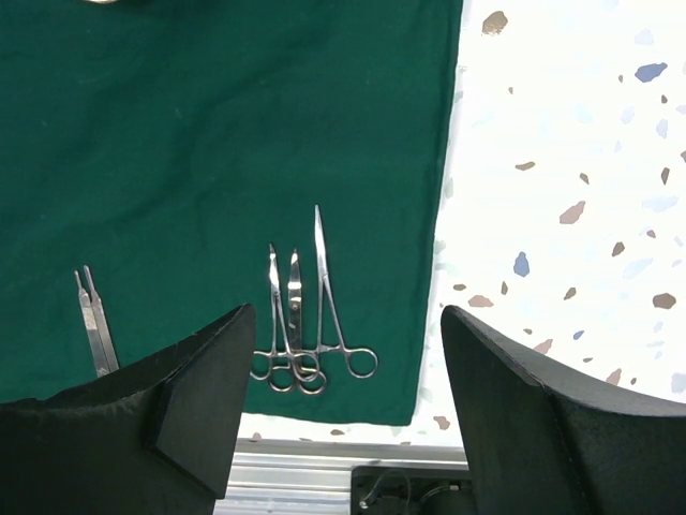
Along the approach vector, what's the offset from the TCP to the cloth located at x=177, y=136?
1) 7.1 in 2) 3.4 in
1)

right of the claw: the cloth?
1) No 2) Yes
1)

